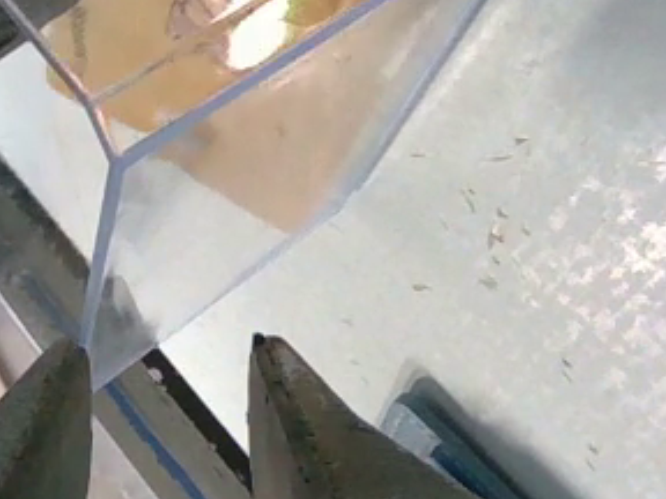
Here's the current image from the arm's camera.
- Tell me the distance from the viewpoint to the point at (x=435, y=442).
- 21.1 cm
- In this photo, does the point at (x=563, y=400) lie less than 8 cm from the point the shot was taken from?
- no
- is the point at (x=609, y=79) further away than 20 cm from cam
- no
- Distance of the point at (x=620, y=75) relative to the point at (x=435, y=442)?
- 10.5 cm
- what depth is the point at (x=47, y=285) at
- 40.1 cm
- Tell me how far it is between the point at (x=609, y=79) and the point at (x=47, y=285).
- 31.5 cm
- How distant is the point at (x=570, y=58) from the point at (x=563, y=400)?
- 6.7 cm
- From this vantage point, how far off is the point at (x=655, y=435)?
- 16.2 cm
